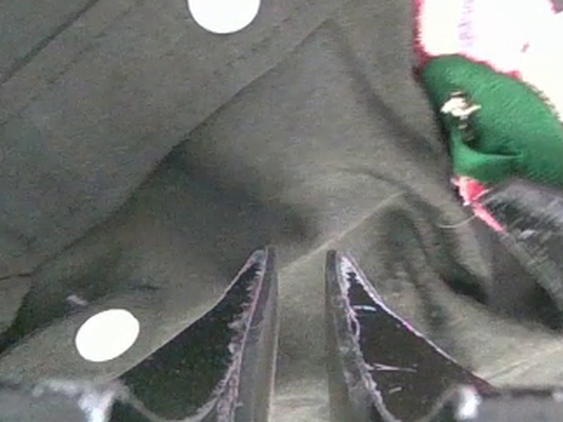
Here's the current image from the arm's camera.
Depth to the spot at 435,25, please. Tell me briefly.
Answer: In camera coordinates, the spot at 435,25 has a depth of 0.144 m.
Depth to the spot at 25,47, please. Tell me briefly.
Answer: In camera coordinates, the spot at 25,47 has a depth of 0.107 m.
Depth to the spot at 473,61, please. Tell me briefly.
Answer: In camera coordinates, the spot at 473,61 has a depth of 0.142 m.
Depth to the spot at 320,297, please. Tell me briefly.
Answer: In camera coordinates, the spot at 320,297 has a depth of 0.167 m.
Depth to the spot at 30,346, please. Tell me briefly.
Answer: In camera coordinates, the spot at 30,346 has a depth of 0.125 m.
